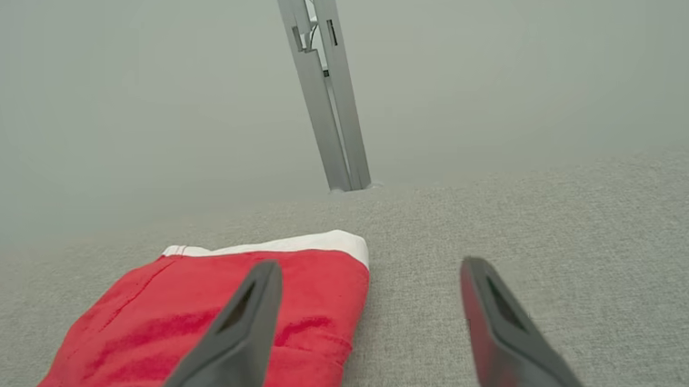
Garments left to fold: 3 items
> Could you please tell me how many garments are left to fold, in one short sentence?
There are 3 items left to fold.
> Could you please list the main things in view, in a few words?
Red and white fabric, grey surface, metal post, gripper fingers
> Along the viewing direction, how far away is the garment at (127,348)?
roughly 9.0 inches
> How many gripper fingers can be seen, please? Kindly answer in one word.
Two
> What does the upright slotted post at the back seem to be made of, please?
It seems to be made of metal.
